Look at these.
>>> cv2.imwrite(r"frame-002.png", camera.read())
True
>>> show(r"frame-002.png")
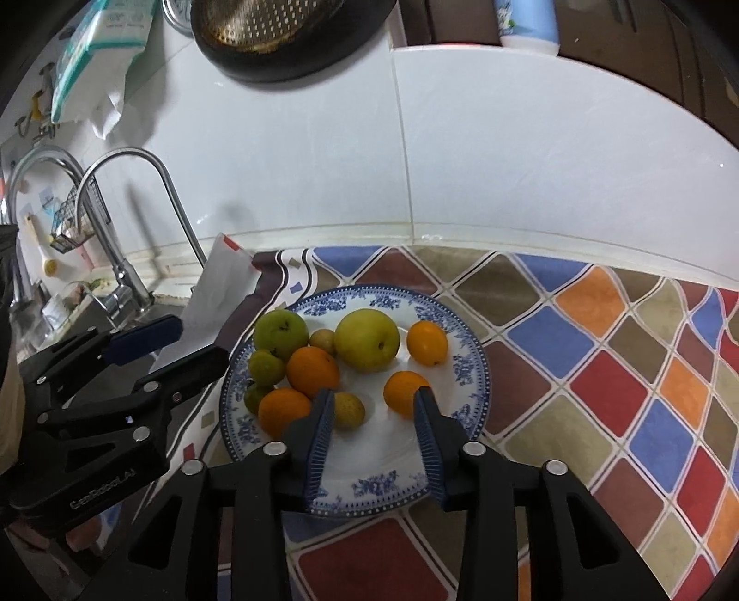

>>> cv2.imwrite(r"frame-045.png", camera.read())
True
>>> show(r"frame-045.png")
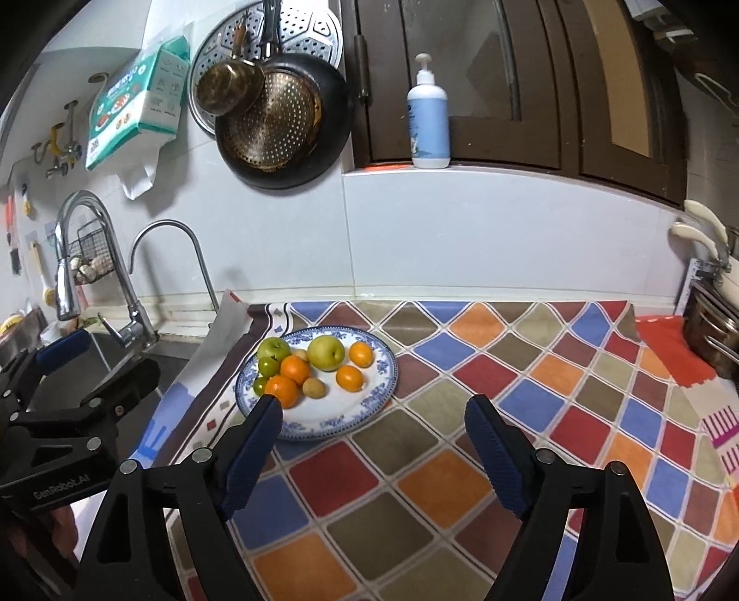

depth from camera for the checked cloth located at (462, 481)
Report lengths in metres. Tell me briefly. 0.226 m from the camera.
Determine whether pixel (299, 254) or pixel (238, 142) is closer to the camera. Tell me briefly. Pretty sure it's pixel (238, 142).
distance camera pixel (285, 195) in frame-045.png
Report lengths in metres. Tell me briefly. It's roughly 0.407 m from the lens.
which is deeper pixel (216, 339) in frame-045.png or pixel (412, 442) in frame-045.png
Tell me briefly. It would be pixel (216, 339) in frame-045.png.
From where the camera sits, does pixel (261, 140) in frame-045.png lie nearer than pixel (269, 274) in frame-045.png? yes
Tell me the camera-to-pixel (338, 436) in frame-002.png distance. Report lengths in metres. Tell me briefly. It's roughly 0.187 m from the lens.
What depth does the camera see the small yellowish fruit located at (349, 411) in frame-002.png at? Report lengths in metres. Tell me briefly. Its depth is about 0.183 m.
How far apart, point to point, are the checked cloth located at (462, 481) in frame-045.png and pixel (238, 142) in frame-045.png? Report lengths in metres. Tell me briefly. Best guess: 0.507 m.
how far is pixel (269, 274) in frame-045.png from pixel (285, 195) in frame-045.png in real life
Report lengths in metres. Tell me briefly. Estimated: 0.148 m.
